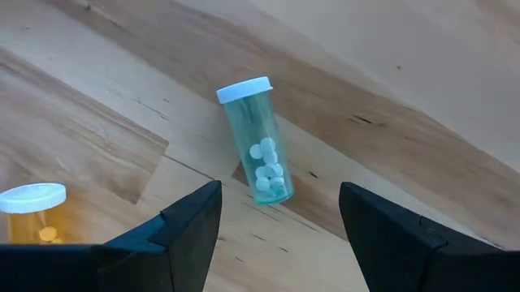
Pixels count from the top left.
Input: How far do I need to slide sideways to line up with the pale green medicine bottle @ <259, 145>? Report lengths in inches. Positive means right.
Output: -0.4
